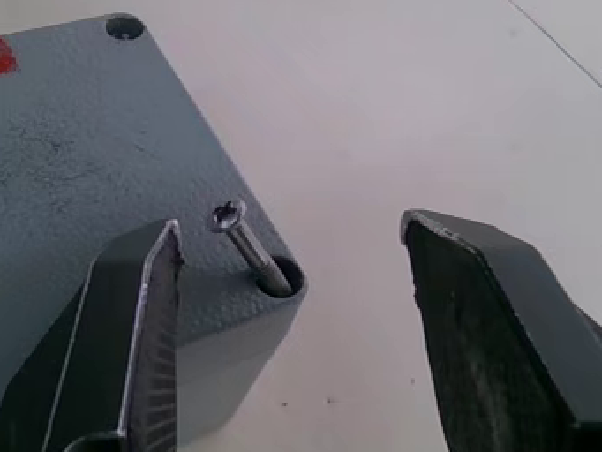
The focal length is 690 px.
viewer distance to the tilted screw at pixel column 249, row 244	4 in
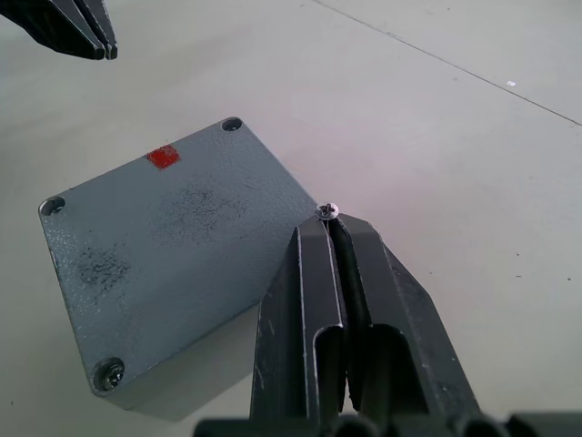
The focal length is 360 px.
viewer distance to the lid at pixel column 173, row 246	4 in
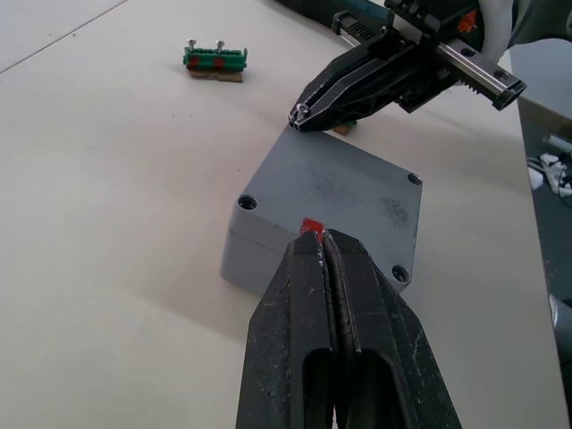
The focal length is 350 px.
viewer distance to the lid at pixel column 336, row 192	6 in
